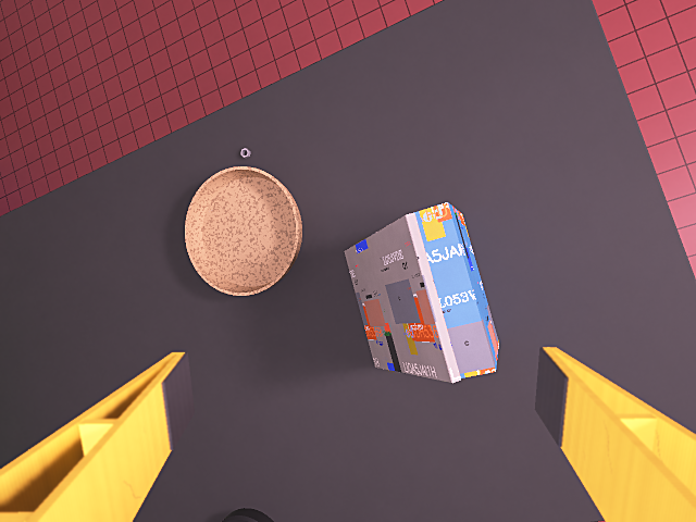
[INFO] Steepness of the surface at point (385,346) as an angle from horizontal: 55°
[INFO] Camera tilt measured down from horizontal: 72°
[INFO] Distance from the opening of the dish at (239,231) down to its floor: 0.9 inches
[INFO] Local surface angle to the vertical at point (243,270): 90°
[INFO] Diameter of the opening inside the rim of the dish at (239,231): 5.3 inches
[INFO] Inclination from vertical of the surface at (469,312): 90°
